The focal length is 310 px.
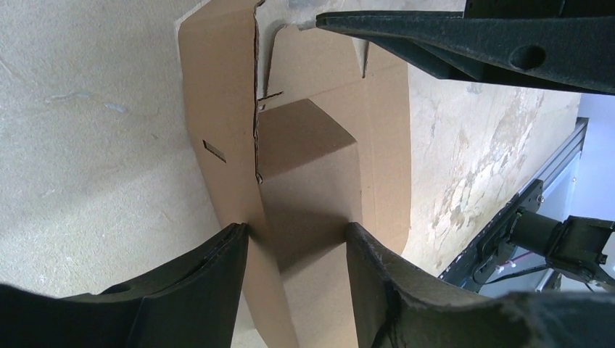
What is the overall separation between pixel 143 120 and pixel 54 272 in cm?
9.3

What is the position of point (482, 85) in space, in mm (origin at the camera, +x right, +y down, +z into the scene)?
(198, -106, 359)

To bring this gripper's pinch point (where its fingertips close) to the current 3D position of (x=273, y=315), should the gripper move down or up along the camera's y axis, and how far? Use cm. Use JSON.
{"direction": "down", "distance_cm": 5.1}

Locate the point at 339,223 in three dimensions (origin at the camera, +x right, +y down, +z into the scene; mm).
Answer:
(13, 21, 144)

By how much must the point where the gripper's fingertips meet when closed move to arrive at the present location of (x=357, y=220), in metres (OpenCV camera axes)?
(0.029, -0.004, 0.001)

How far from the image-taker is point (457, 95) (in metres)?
0.336

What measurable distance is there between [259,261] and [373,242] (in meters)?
0.066

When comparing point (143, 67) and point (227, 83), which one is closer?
point (227, 83)

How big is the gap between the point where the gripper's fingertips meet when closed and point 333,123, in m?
0.054

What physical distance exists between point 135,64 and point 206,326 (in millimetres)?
134

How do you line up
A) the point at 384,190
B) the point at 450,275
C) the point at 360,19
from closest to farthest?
the point at 360,19
the point at 384,190
the point at 450,275

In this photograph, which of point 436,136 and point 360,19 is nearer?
point 360,19

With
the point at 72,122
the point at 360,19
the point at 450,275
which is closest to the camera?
the point at 360,19

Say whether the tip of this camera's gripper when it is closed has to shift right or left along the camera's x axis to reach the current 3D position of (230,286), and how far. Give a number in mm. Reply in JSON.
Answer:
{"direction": "left", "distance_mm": 22}

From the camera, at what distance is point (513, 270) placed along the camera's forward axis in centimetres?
58.1

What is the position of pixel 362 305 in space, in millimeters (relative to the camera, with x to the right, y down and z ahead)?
(17, 43, 105)

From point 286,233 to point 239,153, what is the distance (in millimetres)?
39

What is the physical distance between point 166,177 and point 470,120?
336 millimetres

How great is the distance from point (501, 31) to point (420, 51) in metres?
0.050

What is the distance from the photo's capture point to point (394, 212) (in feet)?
1.078

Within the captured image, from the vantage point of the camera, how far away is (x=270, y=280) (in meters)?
0.147

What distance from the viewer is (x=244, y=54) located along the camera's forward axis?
11.7 centimetres

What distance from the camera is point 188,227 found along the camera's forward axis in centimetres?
20.0

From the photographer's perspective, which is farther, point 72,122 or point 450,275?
point 450,275

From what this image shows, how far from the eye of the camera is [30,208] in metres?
0.149

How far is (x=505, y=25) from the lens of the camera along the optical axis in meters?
0.103

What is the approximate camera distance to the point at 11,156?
0.139 metres
